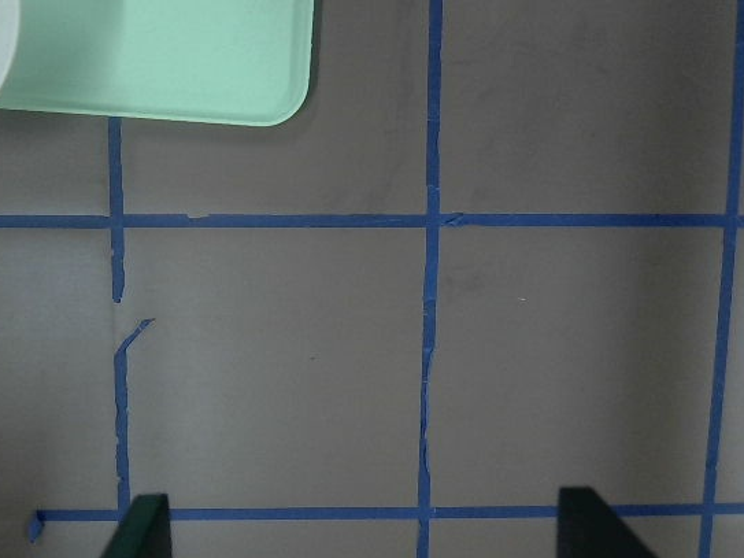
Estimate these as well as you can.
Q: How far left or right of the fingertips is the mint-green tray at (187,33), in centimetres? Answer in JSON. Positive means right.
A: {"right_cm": -10.6}
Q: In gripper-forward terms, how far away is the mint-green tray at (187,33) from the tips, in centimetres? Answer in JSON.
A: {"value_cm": 32.3}
